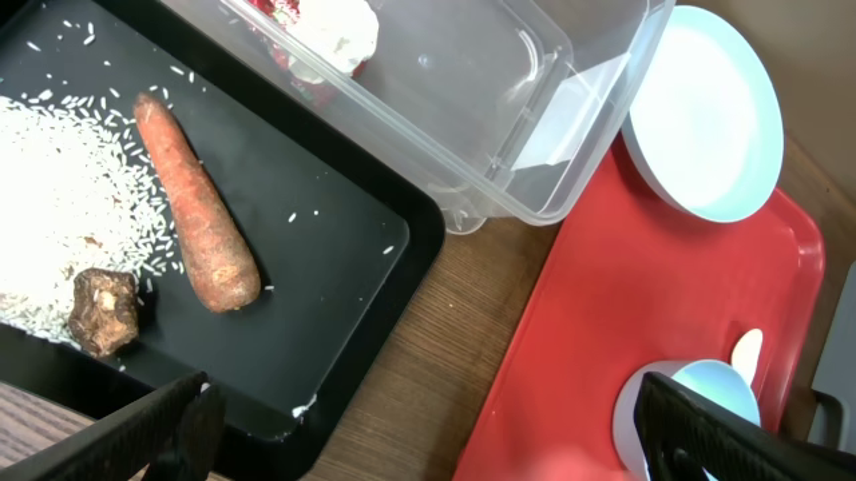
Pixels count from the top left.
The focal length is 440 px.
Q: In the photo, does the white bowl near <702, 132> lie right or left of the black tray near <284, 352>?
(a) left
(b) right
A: b
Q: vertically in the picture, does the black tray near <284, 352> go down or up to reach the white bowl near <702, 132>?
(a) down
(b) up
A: b
